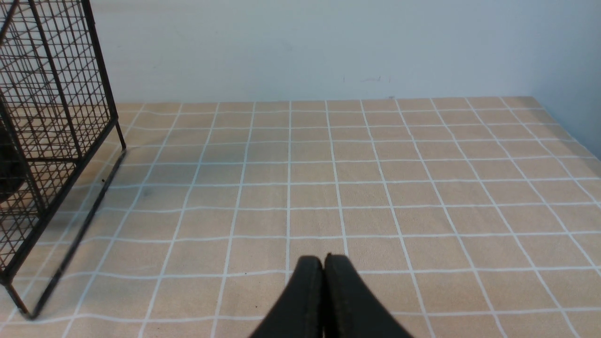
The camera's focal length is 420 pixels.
The range from the camera to the checked cloth seen at [375, 178] is 44.0 centimeters.
The distance from the checked cloth seen at [375, 178] to the point at [447, 137] is 12.8 centimeters.
Along the camera's viewing axis, the point at [125, 60] is 55.7 centimeters out.
The picture puts the point at [447, 137] at a depth of 50.9 centimeters.
The nearer to the camera, of the point at [122, 159] and the point at [245, 273], is the point at [245, 273].
Of the two, the point at [370, 250] and the point at [561, 71], the one nearest the camera is the point at [370, 250].
Along the camera's viewing axis, the point at [297, 21] is 53.3 centimeters out.
